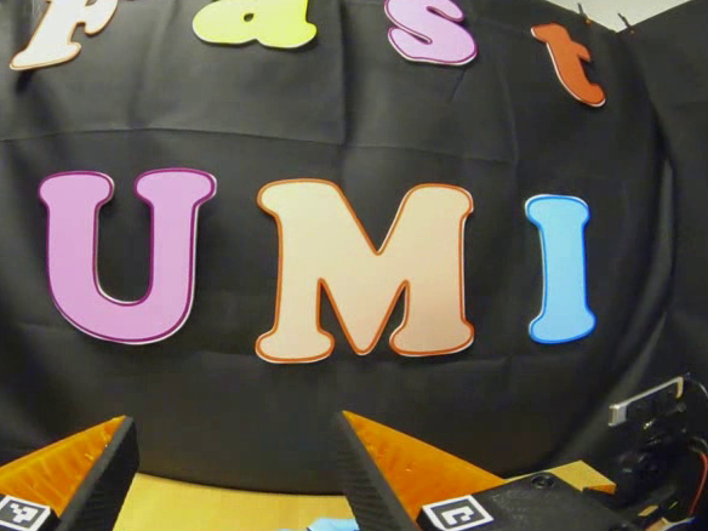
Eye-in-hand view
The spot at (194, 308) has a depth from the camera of 51.6cm.
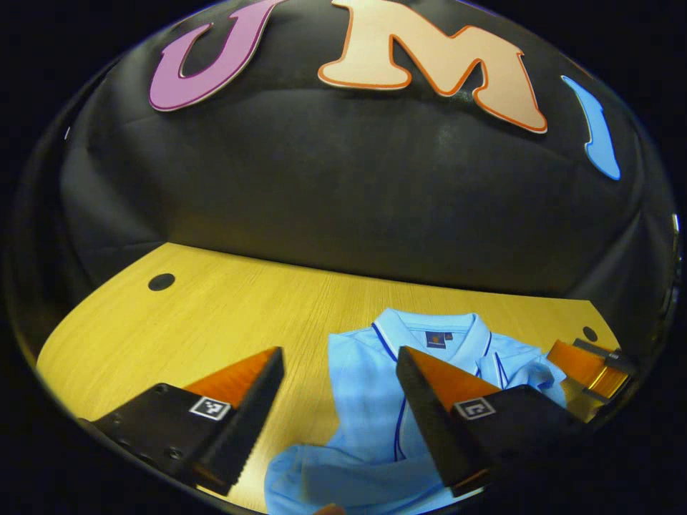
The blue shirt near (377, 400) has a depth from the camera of 17.0cm.
